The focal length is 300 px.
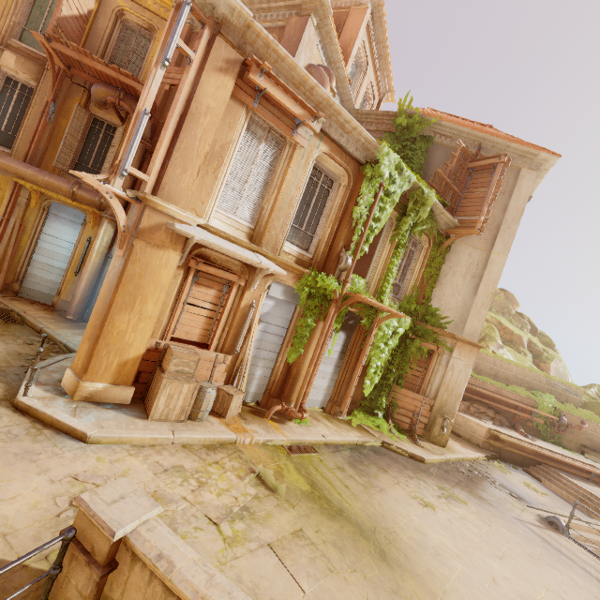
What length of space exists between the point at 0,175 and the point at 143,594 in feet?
47.9

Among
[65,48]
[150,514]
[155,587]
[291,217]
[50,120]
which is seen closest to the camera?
[155,587]

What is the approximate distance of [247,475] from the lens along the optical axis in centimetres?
610

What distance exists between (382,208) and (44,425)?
10.3 metres

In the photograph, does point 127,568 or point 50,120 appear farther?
point 50,120

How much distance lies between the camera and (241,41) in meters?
6.88

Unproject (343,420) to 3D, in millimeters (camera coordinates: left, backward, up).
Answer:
(-1619, -11141, -4474)

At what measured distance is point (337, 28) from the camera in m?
13.1

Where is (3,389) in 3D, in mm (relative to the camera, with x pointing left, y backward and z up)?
(5942, -6008, -1793)

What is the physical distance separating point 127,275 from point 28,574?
4769mm

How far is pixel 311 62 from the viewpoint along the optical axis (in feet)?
35.3

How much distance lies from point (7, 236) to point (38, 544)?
11.8 meters

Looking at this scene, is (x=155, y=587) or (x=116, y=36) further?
(x=116, y=36)

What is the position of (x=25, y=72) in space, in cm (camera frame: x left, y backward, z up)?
(1016, -1112, 842)

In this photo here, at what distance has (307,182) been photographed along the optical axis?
895cm

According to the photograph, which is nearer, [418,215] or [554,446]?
[418,215]

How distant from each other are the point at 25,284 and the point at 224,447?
10.9 meters

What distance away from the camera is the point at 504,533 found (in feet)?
24.9

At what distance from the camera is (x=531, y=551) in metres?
7.20

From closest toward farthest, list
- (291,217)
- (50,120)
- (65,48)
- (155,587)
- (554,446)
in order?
(155,587)
(291,217)
(65,48)
(50,120)
(554,446)

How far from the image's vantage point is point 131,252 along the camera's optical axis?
636 cm

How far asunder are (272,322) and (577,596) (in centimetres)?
906

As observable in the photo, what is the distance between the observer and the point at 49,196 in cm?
1145
